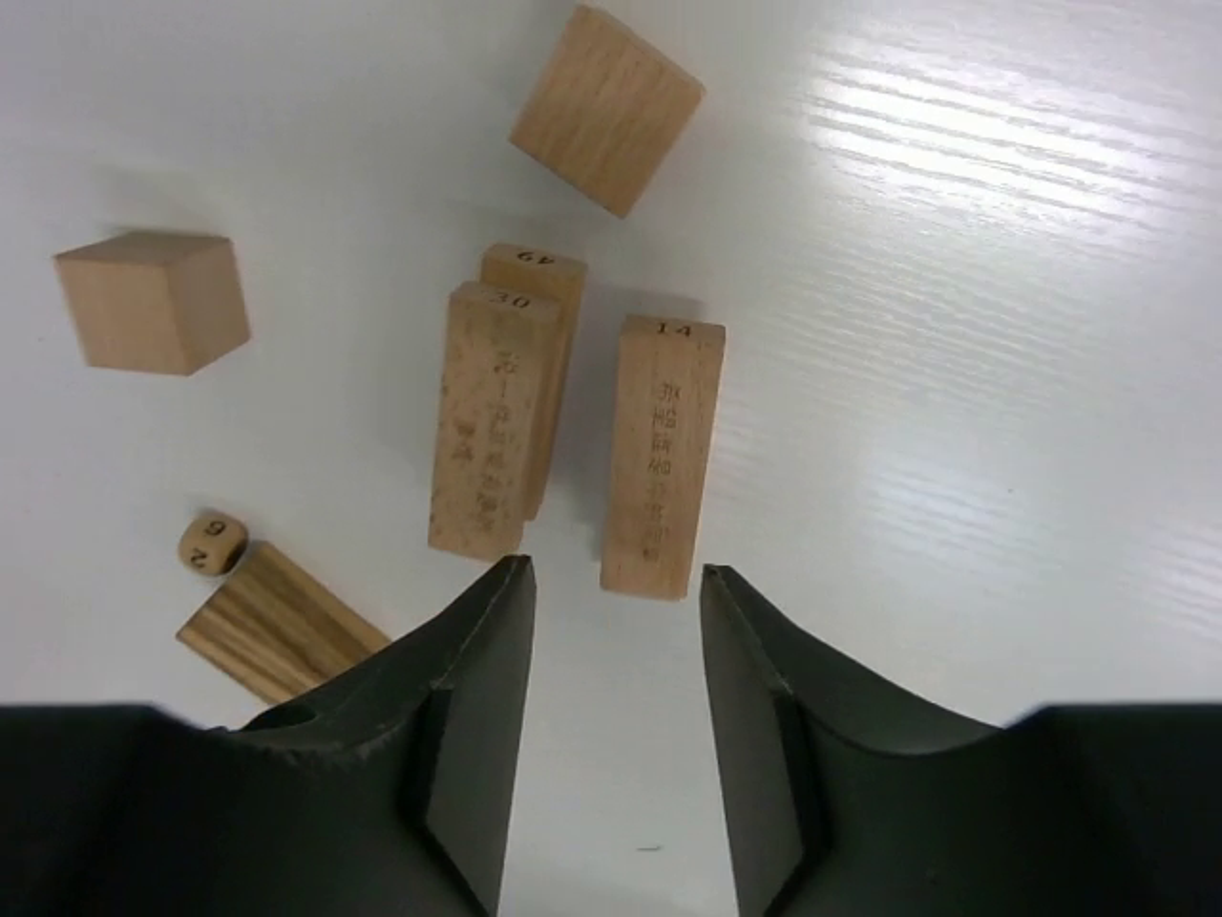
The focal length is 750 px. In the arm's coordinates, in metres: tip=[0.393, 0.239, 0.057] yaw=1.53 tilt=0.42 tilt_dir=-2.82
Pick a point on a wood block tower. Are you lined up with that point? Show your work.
Wood block tower: pixel (501, 409)
Where the gripper would land: (641, 468)
Offset right in the picture ≈ -0.036 m
Offset up in the picture ≈ 0.015 m
Picture right, in the arm's axes = (cos(yaw), sin(yaw)) = (cos(1.53), sin(1.53)) = (0.041, 0.999)
Picture up, in the arm's axes = (-sin(yaw), cos(yaw)) = (-0.999, 0.041)
Move = offset right * picture right + offset up * picture up = -0.036 * (0.041, 0.999) + 0.015 * (-0.999, 0.041) = (-0.016, -0.035) m
New position = tip + move = (0.393, 0.239) + (-0.016, -0.035) = (0.377, 0.204) m
Length of the move = sqrt((-0.016)^2 + (-0.035)^2) = 0.038 m
Lined up (within 0.02 m)? 0.038 >= 0.02, so no
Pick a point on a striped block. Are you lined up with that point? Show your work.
Striped block: pixel (281, 621)
Where the gripper would land: (641, 468)
Offset right in the picture ≈ -0.118 m
Offset up in the picture ≈ -0.067 m
Picture right, in the arm's axes = (cos(yaw), sin(yaw)) = (cos(1.53), sin(1.53)) = (0.041, 0.999)
Picture up, in the arm's axes = (-sin(yaw), cos(yaw)) = (-0.999, 0.041)
Move = offset right * picture right + offset up * picture up = -0.118 * (0.041, 0.999) + (-0.067) * (-0.999, 0.041) = (0.062, -0.121) m
New position = tip + move = (0.393, 0.239) + (0.062, -0.121) = (0.455, 0.118) m
Length of the move = sqrt(0.062^2 + (-0.121)^2) = 0.136 m
Lined up (within 0.02 m)? 0.136 >= 0.02, so no
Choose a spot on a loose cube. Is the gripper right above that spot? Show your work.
Loose cube: pixel (153, 300)
Where the gripper would land: (641, 468)
Offset right in the picture ≈ -0.124 m
Offset up in the picture ≈ 0.040 m
Picture right, in the arm's axes = (cos(yaw), sin(yaw)) = (cos(1.53), sin(1.53)) = (0.041, 0.999)
Picture up, in the arm's axes = (-sin(yaw), cos(yaw)) = (-0.999, 0.041)
Move = offset right * picture right + offset up * picture up = -0.124 * (0.041, 0.999) + 0.040 * (-0.999, 0.041) = (-0.045, -0.122) m
New position = tip + move = (0.393, 0.239) + (-0.045, -0.122) = (0.348, 0.117) m
Length of the move = sqrt((-0.045)^2 + (-0.122)^2) = 0.130 m
Lined up (within 0.02 m)? 0.130 >= 0.02, so no
